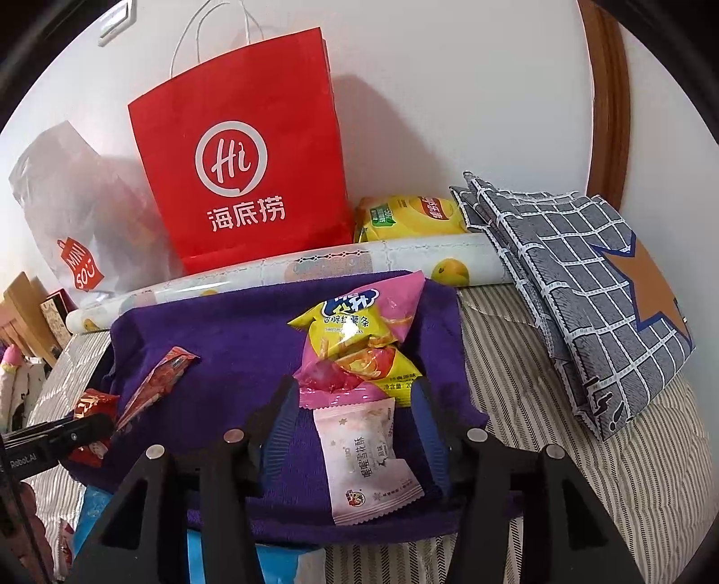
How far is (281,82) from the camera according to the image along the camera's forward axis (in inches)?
6.96

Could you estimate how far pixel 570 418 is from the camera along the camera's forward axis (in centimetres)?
15.0

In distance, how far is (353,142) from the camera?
12.73 inches

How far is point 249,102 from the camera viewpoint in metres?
0.19

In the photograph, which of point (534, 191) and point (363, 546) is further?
point (534, 191)

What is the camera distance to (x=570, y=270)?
217mm

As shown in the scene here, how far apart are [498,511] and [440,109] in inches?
16.19

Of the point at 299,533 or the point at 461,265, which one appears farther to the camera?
the point at 461,265

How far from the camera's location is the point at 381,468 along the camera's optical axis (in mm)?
132

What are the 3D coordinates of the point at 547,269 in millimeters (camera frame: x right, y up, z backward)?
(156, 34, -183)

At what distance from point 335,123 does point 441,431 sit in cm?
24.9

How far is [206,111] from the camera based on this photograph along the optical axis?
0.616ft

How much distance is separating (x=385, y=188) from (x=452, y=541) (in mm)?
402

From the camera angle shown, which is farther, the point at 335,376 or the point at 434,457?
the point at 335,376

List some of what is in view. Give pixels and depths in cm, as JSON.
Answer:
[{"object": "red paper bag", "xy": [243, 152], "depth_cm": 22.4}, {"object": "yellow packet", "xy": [411, 215], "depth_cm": 31.6}, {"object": "rolled fruit-print sheet", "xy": [342, 264], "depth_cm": 25.5}, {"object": "purple towel", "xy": [234, 351], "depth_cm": 23.4}, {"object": "folded grey checked cloth", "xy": [580, 269], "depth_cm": 21.8}, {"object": "pale pink snack packet", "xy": [366, 454], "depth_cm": 13.8}]

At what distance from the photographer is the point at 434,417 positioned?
8.6cm

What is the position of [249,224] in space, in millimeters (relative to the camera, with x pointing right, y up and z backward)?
(-116, 96, -278)

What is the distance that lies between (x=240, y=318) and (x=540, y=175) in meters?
0.49
